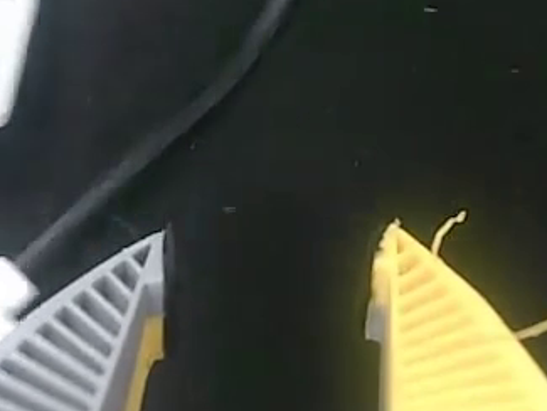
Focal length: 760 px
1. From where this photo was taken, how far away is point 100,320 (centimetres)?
About 10.9 centimetres.
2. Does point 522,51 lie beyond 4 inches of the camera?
Yes
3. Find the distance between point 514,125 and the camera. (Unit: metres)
About 0.210 metres.
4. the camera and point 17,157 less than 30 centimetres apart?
Yes
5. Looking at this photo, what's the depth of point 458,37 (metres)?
Estimated at 0.212 metres.
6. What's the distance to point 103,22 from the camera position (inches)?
Roughly 7.4 inches.
